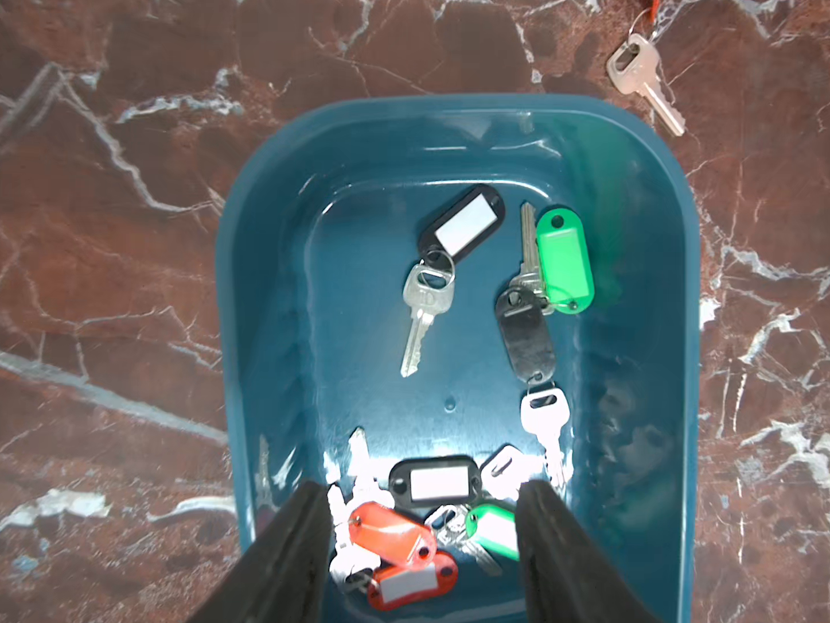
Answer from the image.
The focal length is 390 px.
<question>Which is the farther of the black-tagged key at (518, 314) and the green-tagged key at (560, 232) from the gripper's fingertips? Answer in JSON.</question>
<answer>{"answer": "green-tagged key"}</answer>
<question>which way does the green-tagged key at (560, 232) need to move to get to the red-tagged key at (403, 541)? left or right? Answer in JSON.</question>
<answer>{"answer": "left"}</answer>
<question>With the red-tagged key at (403, 541) as the reference, is the green-tagged key at (560, 232) down or up on screen? Answer in JSON.</question>
<answer>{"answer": "up"}</answer>
